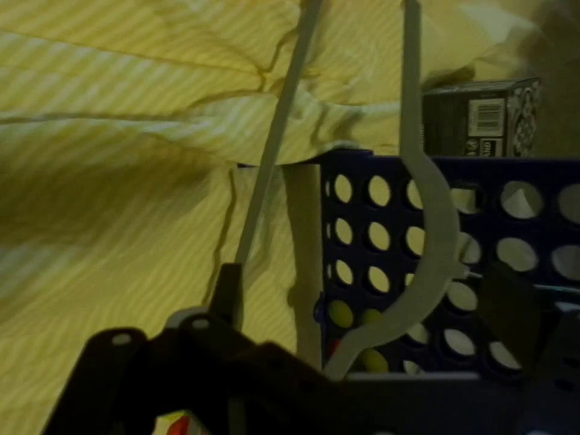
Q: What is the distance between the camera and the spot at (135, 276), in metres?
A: 0.254 metres
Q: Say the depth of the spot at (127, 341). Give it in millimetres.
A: 106 millimetres
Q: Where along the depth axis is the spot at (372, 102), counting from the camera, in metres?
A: 0.391 metres
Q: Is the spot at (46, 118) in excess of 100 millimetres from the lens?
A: yes
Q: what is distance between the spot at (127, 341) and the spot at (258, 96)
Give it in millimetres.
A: 213 millimetres
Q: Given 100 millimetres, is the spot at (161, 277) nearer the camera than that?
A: no
